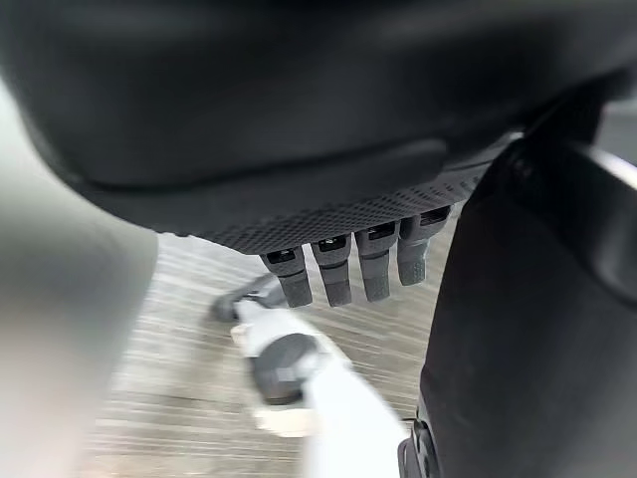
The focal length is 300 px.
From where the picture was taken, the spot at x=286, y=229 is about 8 cm away.
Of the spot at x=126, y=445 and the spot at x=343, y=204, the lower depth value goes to the spot at x=343, y=204.
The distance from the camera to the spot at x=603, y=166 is 5 cm.
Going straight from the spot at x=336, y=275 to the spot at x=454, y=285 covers 9 cm.
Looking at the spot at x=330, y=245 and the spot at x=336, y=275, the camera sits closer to the spot at x=330, y=245.
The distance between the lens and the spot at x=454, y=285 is 7 cm.
